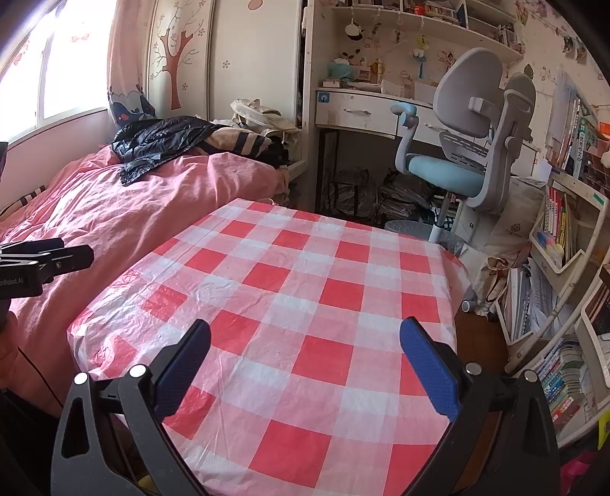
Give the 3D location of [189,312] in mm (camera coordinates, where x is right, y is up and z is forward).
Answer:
(-148, -71, 269)

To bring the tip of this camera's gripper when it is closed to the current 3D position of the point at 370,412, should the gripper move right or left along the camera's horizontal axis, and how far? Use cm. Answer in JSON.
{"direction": "right", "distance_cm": 6.0}

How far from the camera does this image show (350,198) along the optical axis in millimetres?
1415

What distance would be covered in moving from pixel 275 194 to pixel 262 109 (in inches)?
18.76

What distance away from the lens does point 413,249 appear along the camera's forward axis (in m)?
0.411

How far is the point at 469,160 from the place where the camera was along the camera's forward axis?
1.776 ft

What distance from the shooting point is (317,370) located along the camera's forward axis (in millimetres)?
220

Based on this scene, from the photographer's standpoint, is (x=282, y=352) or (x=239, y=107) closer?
(x=282, y=352)

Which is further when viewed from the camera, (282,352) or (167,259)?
(167,259)

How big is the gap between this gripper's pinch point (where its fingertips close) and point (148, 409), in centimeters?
9.6

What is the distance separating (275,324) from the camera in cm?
26.8

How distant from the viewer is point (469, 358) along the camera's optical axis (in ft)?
2.132

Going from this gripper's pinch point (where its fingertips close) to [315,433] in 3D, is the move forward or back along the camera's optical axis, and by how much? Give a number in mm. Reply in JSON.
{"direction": "forward", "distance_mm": 33}

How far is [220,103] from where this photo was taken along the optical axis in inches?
42.91

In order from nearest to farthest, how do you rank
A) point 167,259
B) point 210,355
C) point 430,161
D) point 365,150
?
point 210,355, point 167,259, point 430,161, point 365,150

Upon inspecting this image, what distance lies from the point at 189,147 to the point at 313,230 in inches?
21.87

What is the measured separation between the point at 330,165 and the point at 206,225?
1197mm

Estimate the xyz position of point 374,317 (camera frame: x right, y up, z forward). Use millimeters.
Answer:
(88, -77, 283)

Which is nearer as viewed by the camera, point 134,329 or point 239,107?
point 134,329

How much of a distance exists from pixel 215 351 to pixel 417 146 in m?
1.617

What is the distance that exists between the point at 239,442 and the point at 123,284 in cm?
29.1

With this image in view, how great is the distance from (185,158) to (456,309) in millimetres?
815

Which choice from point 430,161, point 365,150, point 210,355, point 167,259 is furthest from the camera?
point 365,150

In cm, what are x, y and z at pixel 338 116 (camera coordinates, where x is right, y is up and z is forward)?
(16.5, 69.0, 99.8)

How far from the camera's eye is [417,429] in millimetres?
155

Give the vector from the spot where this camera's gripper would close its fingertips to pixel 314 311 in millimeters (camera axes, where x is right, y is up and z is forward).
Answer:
(11, -32, 160)

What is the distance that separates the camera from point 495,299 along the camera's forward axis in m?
0.713
